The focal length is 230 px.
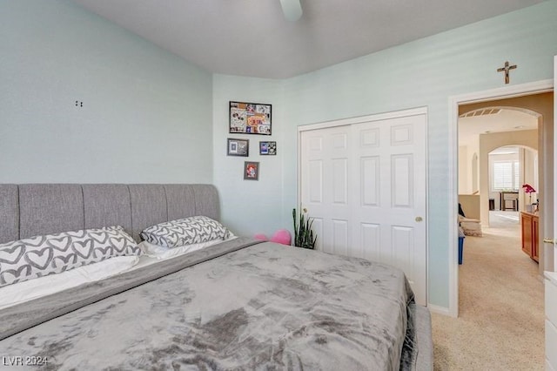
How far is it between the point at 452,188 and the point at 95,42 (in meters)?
3.42

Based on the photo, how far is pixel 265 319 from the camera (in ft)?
3.08

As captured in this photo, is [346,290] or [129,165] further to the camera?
[129,165]

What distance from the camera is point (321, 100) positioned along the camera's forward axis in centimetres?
297

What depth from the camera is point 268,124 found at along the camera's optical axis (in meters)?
3.19

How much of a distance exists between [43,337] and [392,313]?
1355mm

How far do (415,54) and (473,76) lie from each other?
561 millimetres

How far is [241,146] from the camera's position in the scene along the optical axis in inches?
122

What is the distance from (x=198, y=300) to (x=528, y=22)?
10.4ft

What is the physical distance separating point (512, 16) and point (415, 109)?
3.12 ft

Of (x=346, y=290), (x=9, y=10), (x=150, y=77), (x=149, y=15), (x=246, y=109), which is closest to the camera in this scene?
(x=346, y=290)

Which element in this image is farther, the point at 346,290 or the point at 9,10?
the point at 9,10

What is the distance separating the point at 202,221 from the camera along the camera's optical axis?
7.33 ft

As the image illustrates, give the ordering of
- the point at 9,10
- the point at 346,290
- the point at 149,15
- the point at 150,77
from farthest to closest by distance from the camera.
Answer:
the point at 150,77, the point at 149,15, the point at 9,10, the point at 346,290

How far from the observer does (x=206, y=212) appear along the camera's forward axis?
2.74 meters

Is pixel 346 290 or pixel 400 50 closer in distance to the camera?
pixel 346 290

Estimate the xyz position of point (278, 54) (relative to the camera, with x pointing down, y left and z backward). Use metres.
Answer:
(-1.47, 0.00, -2.63)

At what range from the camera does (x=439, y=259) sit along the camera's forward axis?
2.29 m

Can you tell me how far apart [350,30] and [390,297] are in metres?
2.26

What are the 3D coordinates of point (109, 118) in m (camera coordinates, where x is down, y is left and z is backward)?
(-0.58, 1.48, -2.04)

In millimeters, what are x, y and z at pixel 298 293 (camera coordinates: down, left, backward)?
(537, -97, -1160)

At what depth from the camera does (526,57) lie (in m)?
1.92

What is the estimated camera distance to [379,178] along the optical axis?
8.54 ft
